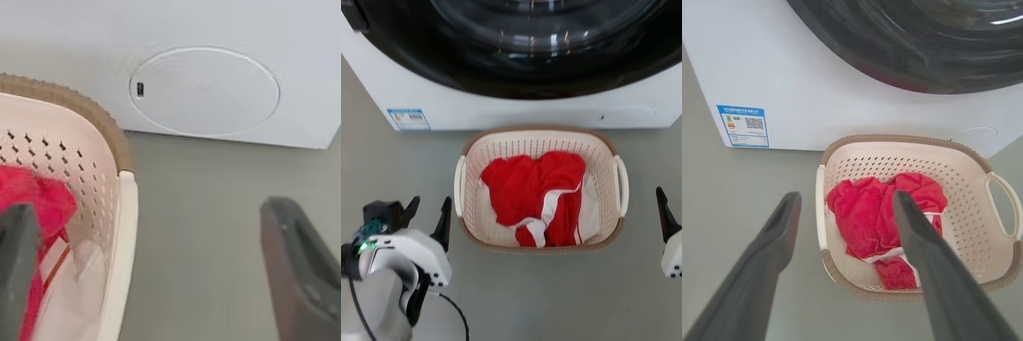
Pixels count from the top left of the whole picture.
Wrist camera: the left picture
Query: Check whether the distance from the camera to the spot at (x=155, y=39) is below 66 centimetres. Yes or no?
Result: yes
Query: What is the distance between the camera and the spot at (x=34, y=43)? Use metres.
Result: about 0.365 metres
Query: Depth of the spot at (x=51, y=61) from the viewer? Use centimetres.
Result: about 38.2 centimetres
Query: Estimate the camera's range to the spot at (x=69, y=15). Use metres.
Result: about 0.337 metres
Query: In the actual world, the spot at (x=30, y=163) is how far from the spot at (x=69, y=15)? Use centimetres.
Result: about 11.2 centimetres
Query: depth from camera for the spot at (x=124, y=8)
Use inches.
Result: about 13.0 inches
